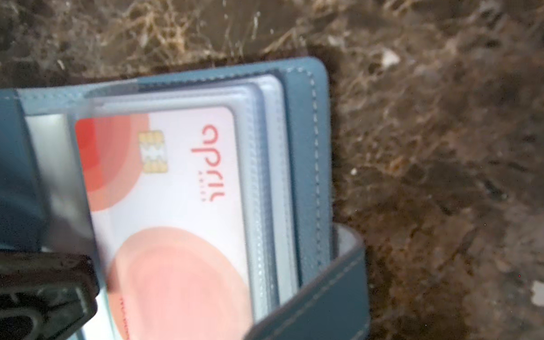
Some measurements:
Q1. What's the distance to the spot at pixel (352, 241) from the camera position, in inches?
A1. 3.2 in

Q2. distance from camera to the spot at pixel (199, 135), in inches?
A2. 3.3 in

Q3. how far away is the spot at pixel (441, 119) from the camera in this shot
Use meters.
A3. 0.073 m

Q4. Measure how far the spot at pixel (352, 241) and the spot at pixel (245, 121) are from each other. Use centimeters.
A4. 4.1 cm

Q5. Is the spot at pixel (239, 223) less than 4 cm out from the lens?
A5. No

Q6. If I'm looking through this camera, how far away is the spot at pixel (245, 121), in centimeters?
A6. 7.9 cm

